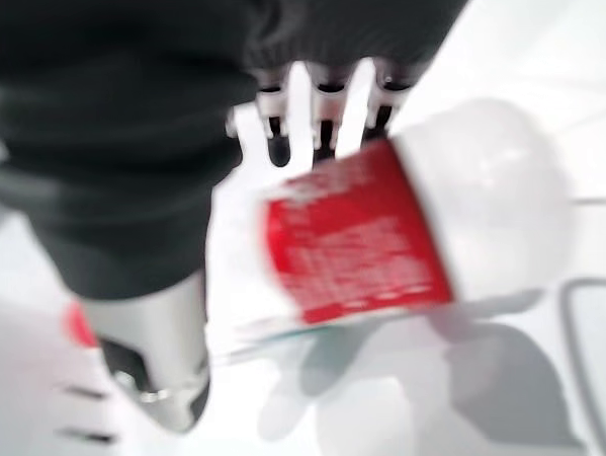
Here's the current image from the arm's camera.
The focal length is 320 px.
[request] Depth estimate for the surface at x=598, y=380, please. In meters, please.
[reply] Its depth is about 0.148 m.
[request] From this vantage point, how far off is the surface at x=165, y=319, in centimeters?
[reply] Roughly 8.0 cm from the viewpoint.
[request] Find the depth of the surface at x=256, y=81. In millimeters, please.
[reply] That's 67 mm.
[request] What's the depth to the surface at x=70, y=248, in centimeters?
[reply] 6.0 cm, roughly.
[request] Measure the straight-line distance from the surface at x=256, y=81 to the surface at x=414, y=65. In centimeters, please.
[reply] It comes to 5.3 cm.
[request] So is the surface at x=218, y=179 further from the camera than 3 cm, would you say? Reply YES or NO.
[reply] YES
